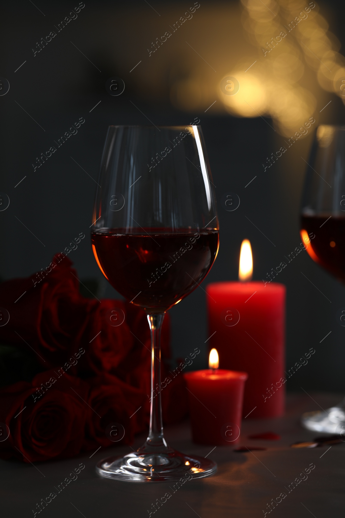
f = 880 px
width of the wine glass at (153, 257) in scene ... 72 mm
the small red votive candle at (215, 403) width across ... 36 mm
the glass stem at (155, 400) maximum length ... 86 mm
the red pillar candle at (251, 339)_width ... 57 mm
